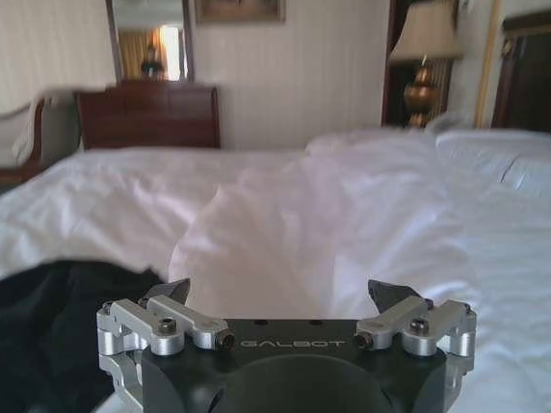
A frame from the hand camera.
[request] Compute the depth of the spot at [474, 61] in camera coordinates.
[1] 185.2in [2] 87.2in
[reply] 2
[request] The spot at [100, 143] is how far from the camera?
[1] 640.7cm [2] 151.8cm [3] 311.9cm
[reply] 3
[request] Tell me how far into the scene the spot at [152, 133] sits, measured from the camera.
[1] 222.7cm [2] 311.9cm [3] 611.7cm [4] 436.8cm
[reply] 2
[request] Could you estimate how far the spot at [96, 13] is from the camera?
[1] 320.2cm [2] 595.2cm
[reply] 1
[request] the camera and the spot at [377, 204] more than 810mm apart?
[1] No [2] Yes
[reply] 1
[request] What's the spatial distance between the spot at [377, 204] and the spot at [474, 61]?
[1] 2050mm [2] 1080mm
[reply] 1
